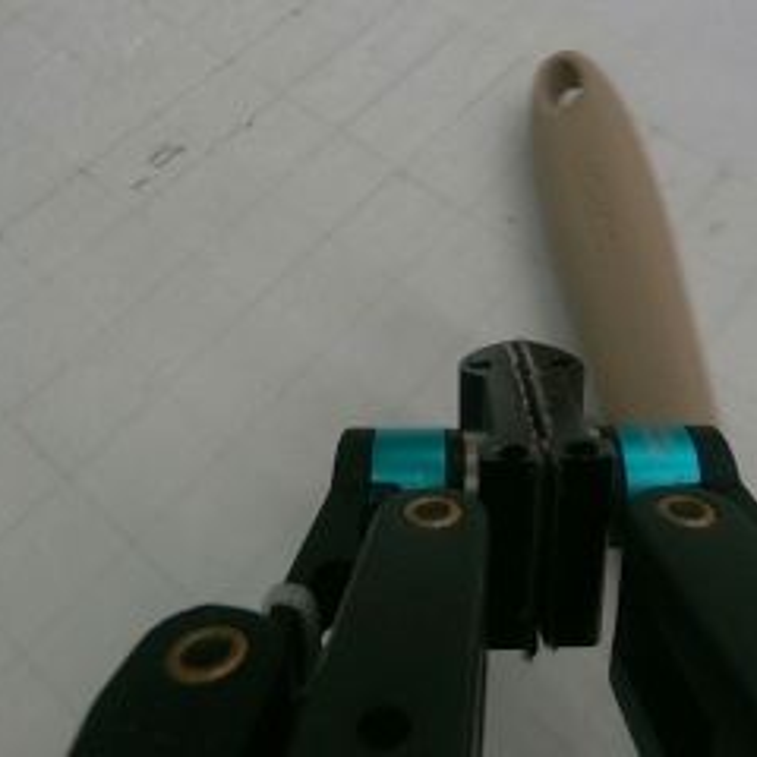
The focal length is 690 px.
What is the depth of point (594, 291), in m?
0.138
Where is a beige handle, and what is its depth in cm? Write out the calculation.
Position in the image: (613, 238)
Endpoints: (552, 263), (670, 229)
Apparent size = √((670 − 552)² + (263 − 229)²) = 123 px
True size ≈ 2.6 cm
Distance = focal length × true size / apparent size = 690 × 2.6 / 123 = 14.6 cm
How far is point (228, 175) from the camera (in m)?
0.159
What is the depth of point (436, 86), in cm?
17.0
